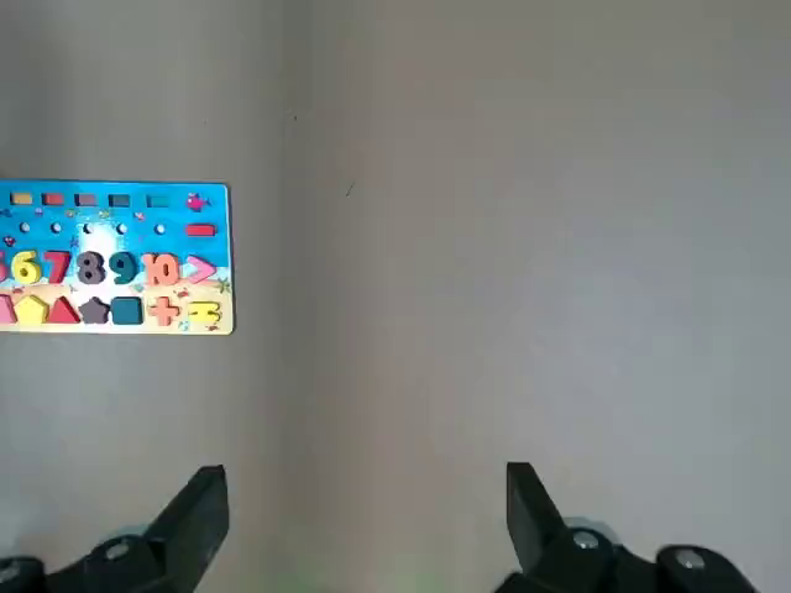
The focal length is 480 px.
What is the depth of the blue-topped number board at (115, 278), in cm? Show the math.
True size ≈ 17.8 cm
Endpoints: (115, 333), (117, 182)
Size in the image = √((117 − 115)² + (333 − 182)²) = 151 px
Distance from the camera = focal length × true size ÷ size in the image = 480 × 17.8 ÷ 151 = 56.6 cm
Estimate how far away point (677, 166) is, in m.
0.544
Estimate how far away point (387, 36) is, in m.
0.521
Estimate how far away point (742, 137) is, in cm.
53.9
